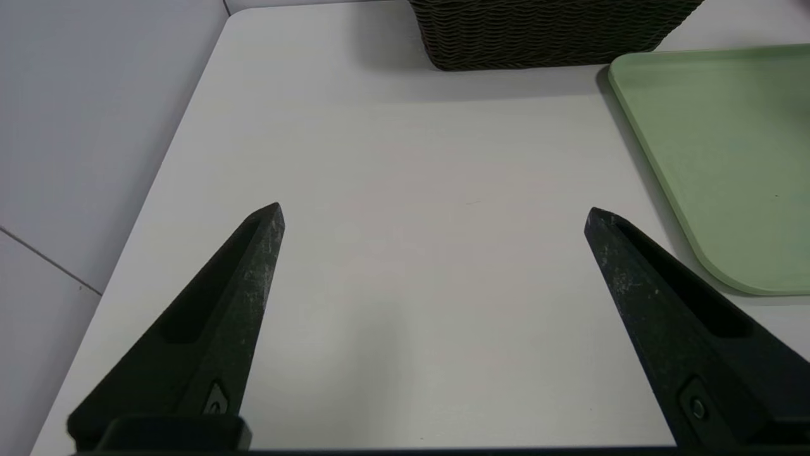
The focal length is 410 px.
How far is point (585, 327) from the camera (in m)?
0.262
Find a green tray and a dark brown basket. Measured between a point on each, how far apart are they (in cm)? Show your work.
Green tray: pixel (716, 103), depth ~ 37.4 cm
Dark brown basket: pixel (482, 33), depth ~ 38.0 cm
Gap across the image ~ 22.6 cm
Depth gap = 38.0 - 37.4 = 0.6 cm
Distance = sqrt(gap across the image**2 + depth gap**2) = sqrt(22.6**2 + 0.6**2) = 22.6 cm
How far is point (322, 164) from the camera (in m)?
0.360
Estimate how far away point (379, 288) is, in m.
0.287
